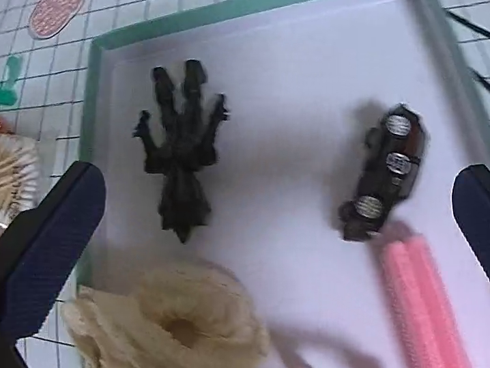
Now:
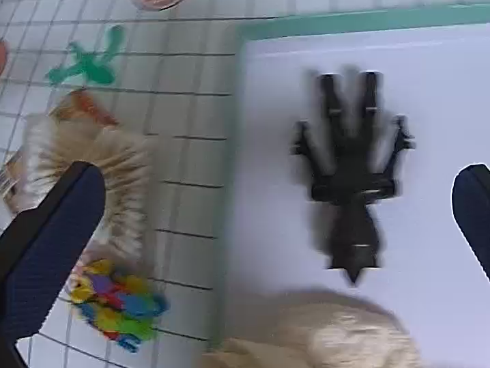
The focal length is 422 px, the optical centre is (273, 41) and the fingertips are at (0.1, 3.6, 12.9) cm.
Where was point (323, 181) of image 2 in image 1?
[154, 156]
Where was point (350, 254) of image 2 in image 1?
[178, 215]
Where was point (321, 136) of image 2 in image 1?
[155, 119]
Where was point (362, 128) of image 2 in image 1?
[187, 107]
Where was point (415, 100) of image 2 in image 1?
[243, 80]
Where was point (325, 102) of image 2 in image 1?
[156, 90]
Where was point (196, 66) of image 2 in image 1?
[73, 79]
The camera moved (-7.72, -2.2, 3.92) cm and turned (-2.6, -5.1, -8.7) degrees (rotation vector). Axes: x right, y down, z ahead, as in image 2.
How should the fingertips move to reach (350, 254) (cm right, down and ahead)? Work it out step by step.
Match in image 1: (178, 215)
Lens distortion: too large to triangulate
Estimated depth: about 16.8 cm
Right of the camera: about 3.4 cm
Down from the camera: about 9.4 cm
From the fingertips = (right, down, depth) - fingertips = (3.4, 9.4, 16.8) - (0.1, 3.6, 12.9) = (3.3, 5.8, 3.9) cm
Is that point where the fingertips would close? no
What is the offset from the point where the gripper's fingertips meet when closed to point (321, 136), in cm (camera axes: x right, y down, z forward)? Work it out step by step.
Match in image 1: (155, 119)
Lens distortion: small
Corrected for the turn = (155, 119) rotated by (2.6, 5.1, 8.7) degrees = (186, 83)
Parallax in x = 186 - 321 = -135 px
Pixels from centre = 186 - 273 = -87 px
Depth = (focal length * move right - pixels from centre * move ahead) / parallax = (422 * (-7.72) - (-87) * 3.92) / (-135) = (-3257.84 - (-341.04)) / (-135) = -2916.8 / (-135) = 21.6 cm
Right of the camera = (x - centre x) * depth / focal length = (321 - 273) * 21.6 / 422 = 2.5 cm
Down from the camera = (y - centre y) * depth / focal length = (136 - 41) * 21.6 / 422 = 4.9 cm
From the fingertips = (right, down, depth) - fingertips = (2.5, 4.9, 21.6) - (0.1, 3.6, 12.9) = (2.4, 1.3, 8.7) cm
Is that point where the fingertips would close? no
